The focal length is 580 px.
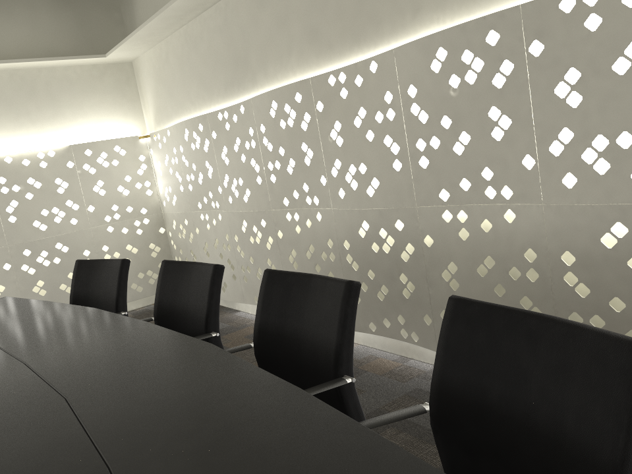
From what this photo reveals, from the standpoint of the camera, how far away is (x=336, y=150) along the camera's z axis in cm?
281

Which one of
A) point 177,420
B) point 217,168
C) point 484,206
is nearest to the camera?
point 177,420

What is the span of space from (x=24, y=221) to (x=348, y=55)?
9.47ft

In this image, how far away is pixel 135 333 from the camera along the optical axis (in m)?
1.64

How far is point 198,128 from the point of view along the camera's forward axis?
156 inches

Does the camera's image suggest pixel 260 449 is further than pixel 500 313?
No

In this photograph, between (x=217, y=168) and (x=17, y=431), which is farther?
(x=217, y=168)

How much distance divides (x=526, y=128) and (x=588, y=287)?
563mm

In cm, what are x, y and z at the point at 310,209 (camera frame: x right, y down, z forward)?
(-3, -15, 315)

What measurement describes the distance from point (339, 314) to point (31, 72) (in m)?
4.03

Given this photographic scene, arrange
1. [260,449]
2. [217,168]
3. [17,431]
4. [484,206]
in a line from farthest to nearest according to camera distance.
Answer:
[217,168] → [484,206] → [17,431] → [260,449]

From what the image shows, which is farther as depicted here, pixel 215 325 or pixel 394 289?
pixel 394 289

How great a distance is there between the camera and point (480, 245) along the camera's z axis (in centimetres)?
225

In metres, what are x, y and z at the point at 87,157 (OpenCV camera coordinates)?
(-1.77, -0.61, 4.54)

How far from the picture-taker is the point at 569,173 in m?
1.95

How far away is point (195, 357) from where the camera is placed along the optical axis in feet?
4.40

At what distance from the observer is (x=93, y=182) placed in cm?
457

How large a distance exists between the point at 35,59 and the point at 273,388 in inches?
158

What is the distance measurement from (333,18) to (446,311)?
1.98m

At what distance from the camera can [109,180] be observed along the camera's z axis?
4.64 metres

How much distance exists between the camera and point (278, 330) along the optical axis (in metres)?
1.62

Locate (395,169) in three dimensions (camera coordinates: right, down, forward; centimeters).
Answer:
(34, -29, 251)

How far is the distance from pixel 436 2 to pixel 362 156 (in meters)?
0.72
